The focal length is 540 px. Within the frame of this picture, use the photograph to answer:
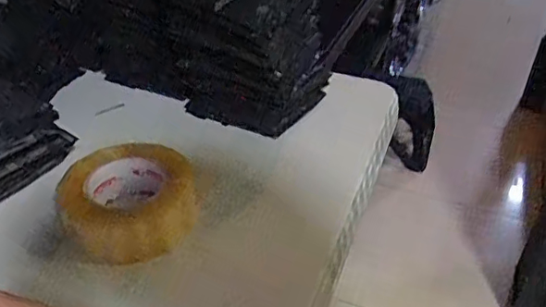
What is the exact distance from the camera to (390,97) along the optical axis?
2.605ft

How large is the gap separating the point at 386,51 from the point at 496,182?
726mm

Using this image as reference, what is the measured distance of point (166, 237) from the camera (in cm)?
51.8

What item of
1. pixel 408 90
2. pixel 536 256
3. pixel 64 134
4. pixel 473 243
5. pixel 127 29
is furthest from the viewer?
pixel 408 90

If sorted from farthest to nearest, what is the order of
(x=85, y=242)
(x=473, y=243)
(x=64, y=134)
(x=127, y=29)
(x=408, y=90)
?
(x=408, y=90) > (x=473, y=243) > (x=127, y=29) > (x=64, y=134) > (x=85, y=242)

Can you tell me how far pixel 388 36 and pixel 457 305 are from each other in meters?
1.155

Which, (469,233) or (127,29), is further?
(469,233)

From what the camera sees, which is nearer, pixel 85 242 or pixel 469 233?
pixel 85 242

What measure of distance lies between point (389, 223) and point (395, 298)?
49.2 centimetres

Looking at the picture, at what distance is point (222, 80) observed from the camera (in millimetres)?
678

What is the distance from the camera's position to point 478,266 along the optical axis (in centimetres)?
174.9

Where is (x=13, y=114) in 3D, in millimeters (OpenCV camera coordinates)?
(-266, -40, 557)

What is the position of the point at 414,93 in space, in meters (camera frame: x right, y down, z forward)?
(0.513, -0.217, 1.975)

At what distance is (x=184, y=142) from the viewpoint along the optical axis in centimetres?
74.7

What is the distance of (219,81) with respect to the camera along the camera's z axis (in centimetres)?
68.0

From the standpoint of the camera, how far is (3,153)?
1.821 feet

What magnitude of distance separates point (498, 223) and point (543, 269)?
0.471 m

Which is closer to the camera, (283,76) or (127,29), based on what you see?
(283,76)

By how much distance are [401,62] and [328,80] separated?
1.527m

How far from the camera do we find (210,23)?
0.608 metres

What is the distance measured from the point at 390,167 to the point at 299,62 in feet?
3.807

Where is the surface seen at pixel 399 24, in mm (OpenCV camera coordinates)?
(497, -508, 2138)

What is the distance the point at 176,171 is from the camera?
547 millimetres
